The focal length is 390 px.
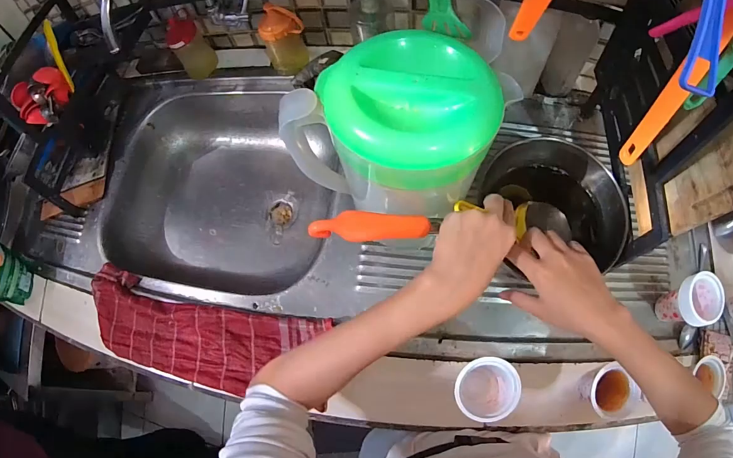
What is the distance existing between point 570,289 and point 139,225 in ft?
2.414

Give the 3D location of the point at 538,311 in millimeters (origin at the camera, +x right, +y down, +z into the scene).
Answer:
(165, 83, 344)

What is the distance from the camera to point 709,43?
0.111 metres

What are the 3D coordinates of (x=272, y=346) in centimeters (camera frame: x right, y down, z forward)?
(-12.8, 15.4, 48.8)

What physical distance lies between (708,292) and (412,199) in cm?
43.8

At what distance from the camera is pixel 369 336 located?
0.324 metres

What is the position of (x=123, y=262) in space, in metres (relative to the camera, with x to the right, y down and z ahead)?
(-0.454, 0.065, 0.611)

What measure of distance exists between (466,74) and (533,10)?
0.329ft

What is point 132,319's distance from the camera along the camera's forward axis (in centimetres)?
51.1

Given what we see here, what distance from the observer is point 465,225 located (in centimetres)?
33.7

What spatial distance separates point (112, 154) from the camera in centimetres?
65.2

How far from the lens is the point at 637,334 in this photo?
282mm

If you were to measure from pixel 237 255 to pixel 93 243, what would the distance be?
291mm

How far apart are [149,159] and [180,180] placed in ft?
0.309

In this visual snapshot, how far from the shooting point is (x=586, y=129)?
0.572 metres

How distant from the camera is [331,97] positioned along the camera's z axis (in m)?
0.316

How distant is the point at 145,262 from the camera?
65.1 cm
